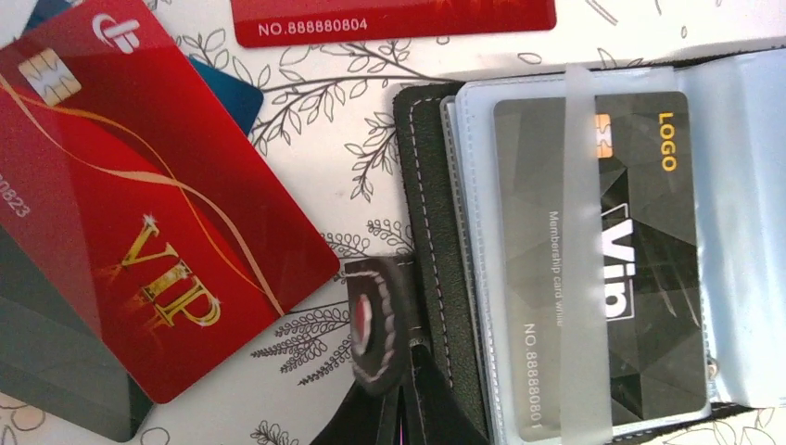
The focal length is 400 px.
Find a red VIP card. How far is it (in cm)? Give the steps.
Pixel: (154, 218)
Edges: (35, 263), (229, 115)
Apparent size = sqrt((229 - 35)^2 + (263 - 115)^2) = 244 px
Physical size ≈ 5.5 cm
Distance = focal length * physical size / apparent size = 400 * 5.5 / 244 = 9.0 cm
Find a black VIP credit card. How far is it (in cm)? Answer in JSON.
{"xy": [642, 132], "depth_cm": 10.3}
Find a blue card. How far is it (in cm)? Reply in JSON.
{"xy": [238, 95], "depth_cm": 9.7}
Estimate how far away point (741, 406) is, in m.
0.115
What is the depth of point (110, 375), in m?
0.093
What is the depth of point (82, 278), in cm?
9.1
